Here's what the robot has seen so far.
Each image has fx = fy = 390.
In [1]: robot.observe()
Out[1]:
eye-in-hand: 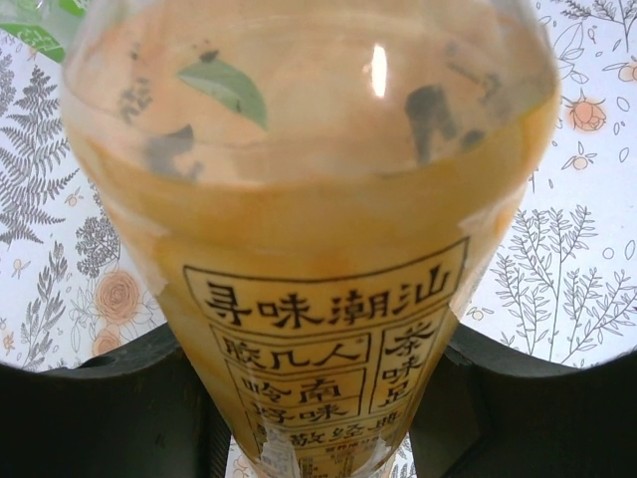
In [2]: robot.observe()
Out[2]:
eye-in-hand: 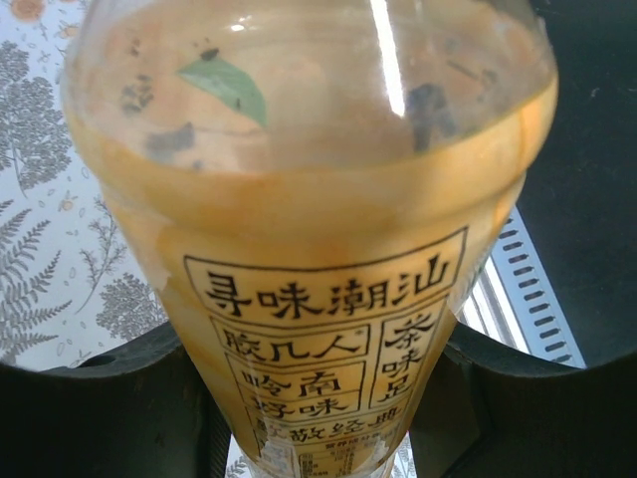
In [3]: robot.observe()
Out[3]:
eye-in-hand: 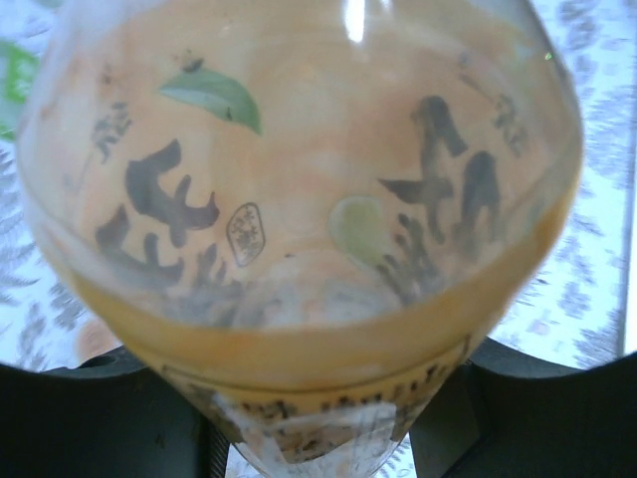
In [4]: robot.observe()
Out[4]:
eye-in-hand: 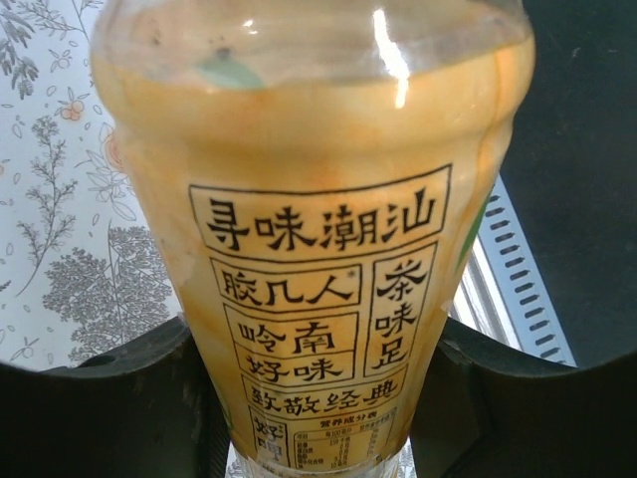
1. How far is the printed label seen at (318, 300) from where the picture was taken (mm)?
58 mm
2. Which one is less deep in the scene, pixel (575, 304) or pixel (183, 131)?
Pixel (183, 131)
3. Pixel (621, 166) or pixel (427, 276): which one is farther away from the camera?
Pixel (621, 166)
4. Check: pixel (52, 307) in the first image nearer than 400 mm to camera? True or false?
True
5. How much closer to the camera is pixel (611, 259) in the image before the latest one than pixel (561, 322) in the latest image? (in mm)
73 mm
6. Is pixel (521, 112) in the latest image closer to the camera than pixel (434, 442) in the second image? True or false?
False
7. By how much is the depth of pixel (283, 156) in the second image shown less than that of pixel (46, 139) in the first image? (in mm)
288 mm
